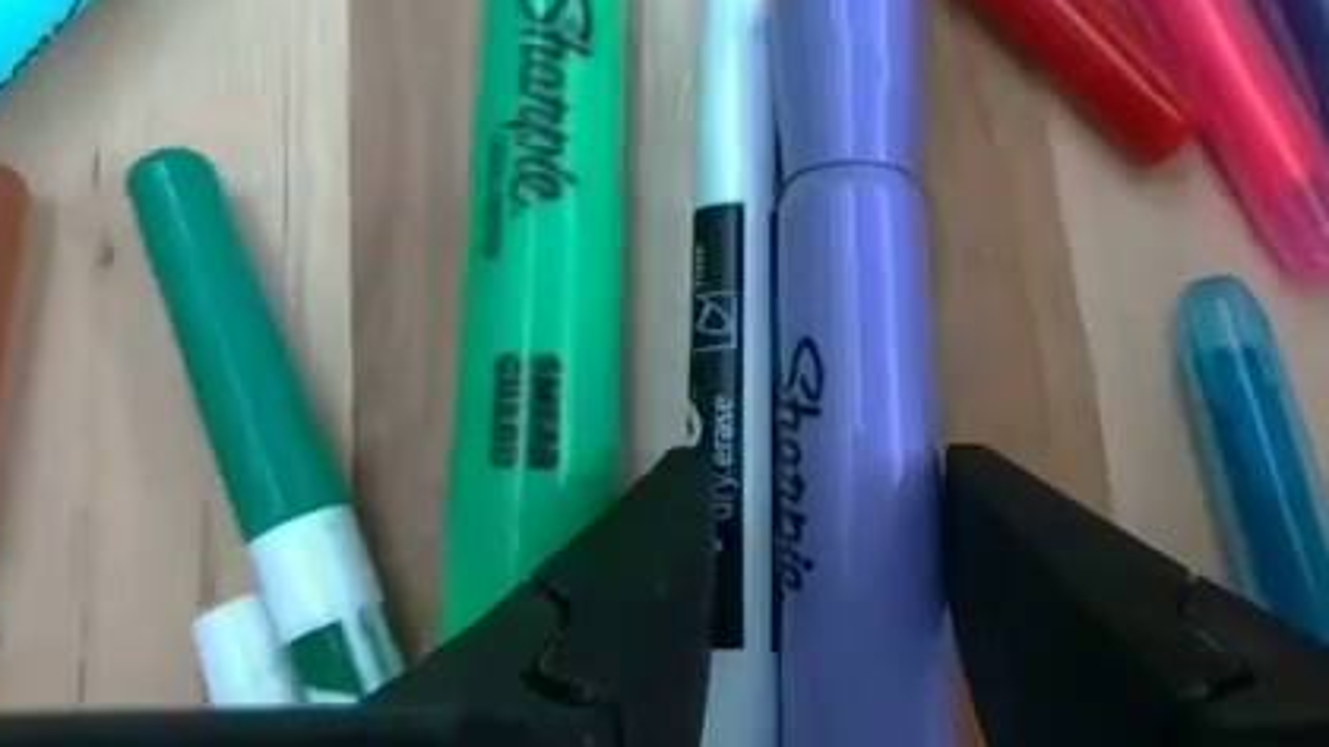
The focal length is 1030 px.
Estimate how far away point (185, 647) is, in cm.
10.4
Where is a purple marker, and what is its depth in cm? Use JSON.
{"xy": [865, 663], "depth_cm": 9.1}
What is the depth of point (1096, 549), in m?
0.079
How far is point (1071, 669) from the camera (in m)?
0.072
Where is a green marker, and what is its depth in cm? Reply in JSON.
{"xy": [273, 457], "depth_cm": 9.9}
